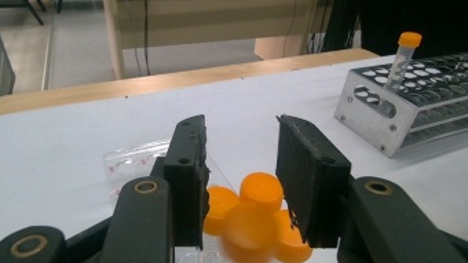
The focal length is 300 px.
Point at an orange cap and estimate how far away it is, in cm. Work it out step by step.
Pixel: (223, 200)
Endpoints: (218, 234), (224, 188)
Span in the image = √((224 - 218)² + (234 - 188)²) = 46 px
Physical span ≈ 2.1 cm
Distance = focal length · physical span / span in the image = 300 · 2.1 / 46 = 13.7 cm
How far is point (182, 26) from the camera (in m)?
1.596
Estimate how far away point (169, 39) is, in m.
1.609
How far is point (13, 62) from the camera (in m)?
2.183
